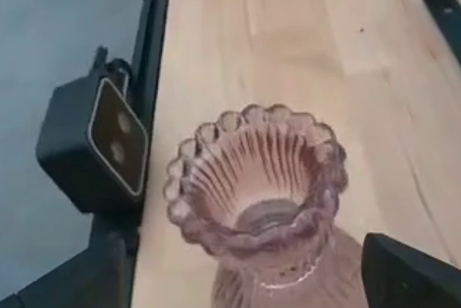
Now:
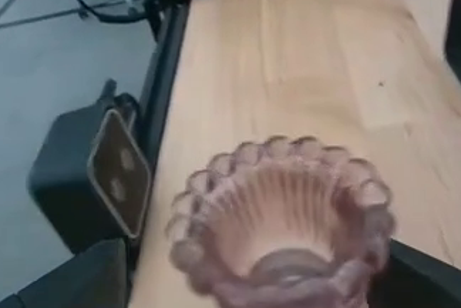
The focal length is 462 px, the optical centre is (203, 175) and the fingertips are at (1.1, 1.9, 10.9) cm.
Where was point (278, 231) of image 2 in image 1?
[259, 185]
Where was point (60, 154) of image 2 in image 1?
[61, 125]
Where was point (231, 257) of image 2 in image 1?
[218, 210]
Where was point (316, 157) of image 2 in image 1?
[286, 121]
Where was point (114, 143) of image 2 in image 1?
[111, 108]
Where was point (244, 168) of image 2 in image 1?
[226, 135]
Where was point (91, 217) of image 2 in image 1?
[96, 181]
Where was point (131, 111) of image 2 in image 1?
[124, 76]
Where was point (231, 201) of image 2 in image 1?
[216, 164]
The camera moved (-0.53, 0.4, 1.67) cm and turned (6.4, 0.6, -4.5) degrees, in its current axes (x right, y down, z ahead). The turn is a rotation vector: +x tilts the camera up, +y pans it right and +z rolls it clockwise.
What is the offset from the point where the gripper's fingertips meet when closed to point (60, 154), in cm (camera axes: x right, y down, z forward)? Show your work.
Same point in image 1: (61, 125)
Lens distortion: small, but there's too little parallax to triangulate reliably
Depth by eye ≈ 16.8 cm
Right of the camera = (x − centre x) × depth / focal length = (60 − 203) × 16.8 / 462 = -5.2 cm
Down from the camera = (y − centre y) × depth / focal length = (154 − 175) × 16.8 / 462 = -0.8 cm
Offset = (right, down, depth) − fingertips = (-5.2, -0.8, 16.8) − (1.1, 1.9, 10.9) = (-6.3, -2.7, 5.9) cm
Between the fingers? no
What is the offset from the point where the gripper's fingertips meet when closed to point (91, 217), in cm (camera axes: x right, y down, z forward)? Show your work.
Same point in image 1: (96, 181)
Lens distortion: small
With the camera's turn undone = (96, 181) rotated by (-6.4, -0.6, 4.5) degrees = (88, 224)
Shift in y = 224 − 217 = 7 px, too small to triangulate
Depth by eye ≈ 16.9 cm
Right of the camera = (x − centre x) × depth / focal length = (91 − 203) × 16.9 / 462 = -4.1 cm
Down from the camera = (y − centre y) × depth / focal length = (217 − 175) × 16.9 / 462 = 1.5 cm
Offset = (right, down, depth) − fingertips = (-4.1, 1.5, 16.9) − (1.1, 1.9, 10.9) = (-5.2, -0.4, 6.0) cm
Between the fingers? no
